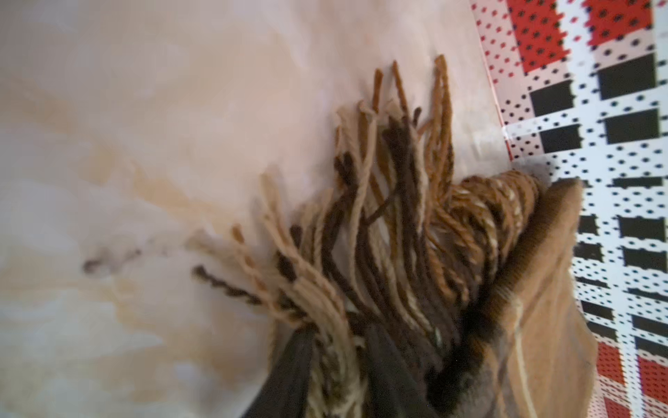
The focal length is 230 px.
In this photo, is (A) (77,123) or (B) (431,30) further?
(B) (431,30)

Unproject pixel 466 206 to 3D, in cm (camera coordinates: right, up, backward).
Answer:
(7.0, 0.0, -12.7)

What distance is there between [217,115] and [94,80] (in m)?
0.031

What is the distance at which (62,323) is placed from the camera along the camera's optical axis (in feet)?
0.203

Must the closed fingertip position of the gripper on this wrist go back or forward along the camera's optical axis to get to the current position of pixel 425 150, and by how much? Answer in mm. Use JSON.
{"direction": "forward", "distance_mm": 29}

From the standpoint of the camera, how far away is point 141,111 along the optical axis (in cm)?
7.0

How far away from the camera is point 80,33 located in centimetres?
6.3

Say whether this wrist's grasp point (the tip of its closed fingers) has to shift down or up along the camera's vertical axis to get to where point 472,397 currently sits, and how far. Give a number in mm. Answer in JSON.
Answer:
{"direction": "down", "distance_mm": 25}

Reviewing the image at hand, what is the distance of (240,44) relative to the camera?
0.084 metres

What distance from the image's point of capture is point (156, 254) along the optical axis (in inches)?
2.85

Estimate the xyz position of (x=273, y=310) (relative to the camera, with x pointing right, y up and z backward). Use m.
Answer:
(-0.023, -0.035, -0.084)

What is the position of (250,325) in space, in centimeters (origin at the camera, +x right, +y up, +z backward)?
(-3.2, -4.2, -8.8)

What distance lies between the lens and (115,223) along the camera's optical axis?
0.220 feet

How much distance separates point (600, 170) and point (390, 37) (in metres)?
0.178

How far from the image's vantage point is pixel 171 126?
0.074m

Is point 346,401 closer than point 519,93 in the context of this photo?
Yes

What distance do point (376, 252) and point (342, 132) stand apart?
51 mm

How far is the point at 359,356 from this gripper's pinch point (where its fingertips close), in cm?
1.2

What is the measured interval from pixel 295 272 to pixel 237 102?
0.060m

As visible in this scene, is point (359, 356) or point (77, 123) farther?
point (359, 356)

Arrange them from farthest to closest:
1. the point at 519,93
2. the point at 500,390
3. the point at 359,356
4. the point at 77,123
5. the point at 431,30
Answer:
the point at 519,93 → the point at 431,30 → the point at 500,390 → the point at 359,356 → the point at 77,123

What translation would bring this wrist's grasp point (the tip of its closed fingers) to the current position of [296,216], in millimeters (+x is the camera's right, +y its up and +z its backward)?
(-17, 47, -1)

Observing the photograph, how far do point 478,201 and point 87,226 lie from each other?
15.9cm

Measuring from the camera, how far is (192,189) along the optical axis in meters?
0.077

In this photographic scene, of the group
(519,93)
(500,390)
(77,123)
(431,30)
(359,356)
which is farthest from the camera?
(519,93)

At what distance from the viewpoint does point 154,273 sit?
0.236 ft

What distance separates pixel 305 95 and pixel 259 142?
28 millimetres
